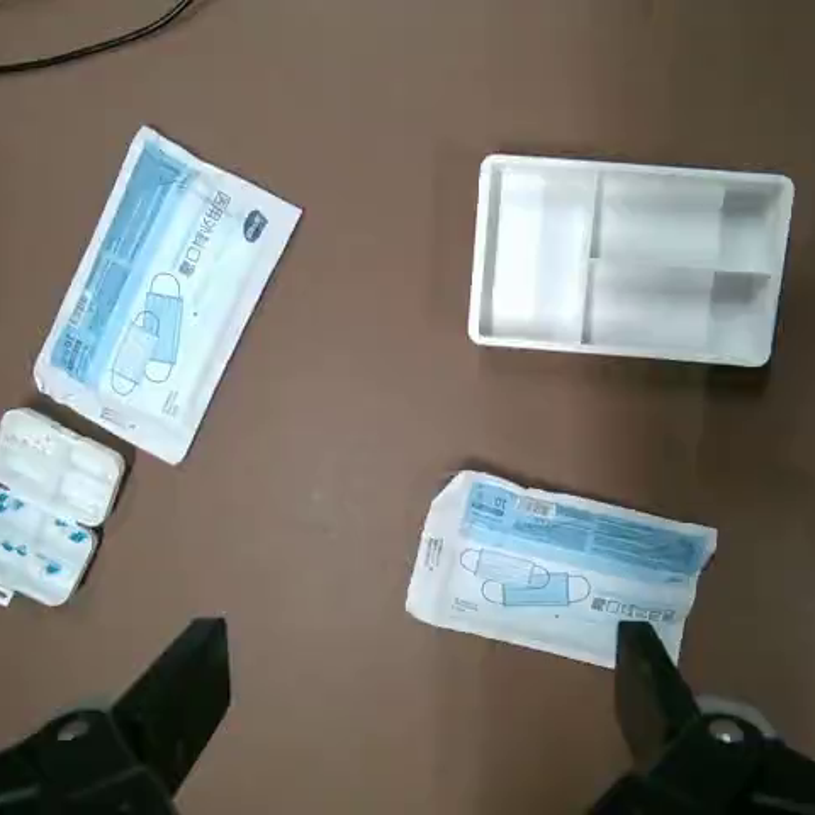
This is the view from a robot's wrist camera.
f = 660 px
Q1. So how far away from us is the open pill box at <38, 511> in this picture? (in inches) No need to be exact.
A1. 23 in

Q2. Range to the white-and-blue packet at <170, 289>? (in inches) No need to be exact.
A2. 22 in

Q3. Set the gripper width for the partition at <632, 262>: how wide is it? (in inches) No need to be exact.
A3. 6 in

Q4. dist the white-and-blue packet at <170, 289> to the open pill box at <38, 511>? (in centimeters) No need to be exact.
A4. 24 cm

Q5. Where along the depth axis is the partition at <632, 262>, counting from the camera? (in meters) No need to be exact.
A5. 0.53 m

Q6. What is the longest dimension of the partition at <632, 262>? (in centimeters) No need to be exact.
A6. 24 cm

